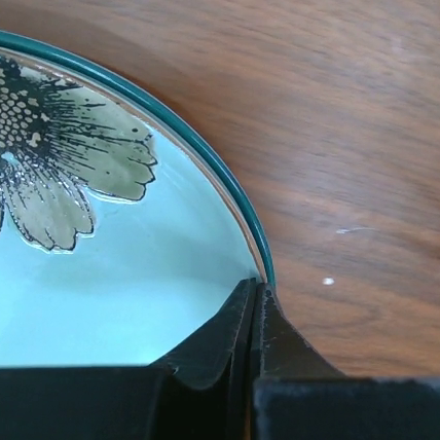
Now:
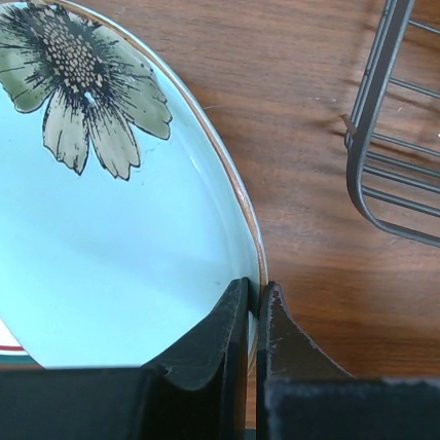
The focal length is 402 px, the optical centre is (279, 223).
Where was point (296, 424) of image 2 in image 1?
on the gripper
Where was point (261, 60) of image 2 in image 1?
[437, 183]
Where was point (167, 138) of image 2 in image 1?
moved
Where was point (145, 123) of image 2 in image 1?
moved
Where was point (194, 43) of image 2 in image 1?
[364, 153]
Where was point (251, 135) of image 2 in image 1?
[397, 264]
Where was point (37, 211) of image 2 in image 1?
hidden
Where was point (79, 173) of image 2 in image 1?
moved
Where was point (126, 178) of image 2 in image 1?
moved
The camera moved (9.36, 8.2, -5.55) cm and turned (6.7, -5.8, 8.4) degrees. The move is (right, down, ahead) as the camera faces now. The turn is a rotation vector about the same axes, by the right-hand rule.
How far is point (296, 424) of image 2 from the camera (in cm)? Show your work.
In image 1: it moves with the camera, so can't triangulate
Depth ≈ 3.1 cm
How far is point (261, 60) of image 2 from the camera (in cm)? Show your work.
In image 1: (437, 183)
Lens distortion: small
Corrected for the turn = (437, 183) rotated by (-6.7, 5.8, -8.4) degrees = (480, 203)
Parallax in x = 480 - 261 = 219 px
Pixels from centre = 480 - 279 = 201 px
Depth = (focal length × move right - pixels from centre × move ahead) / parallax = (402 × 9.36 - 201 × (-5.55)) / 219 = (3762.72 - (-1115.55)) / 219 = 4878.27 / 219 = 22.3 cm
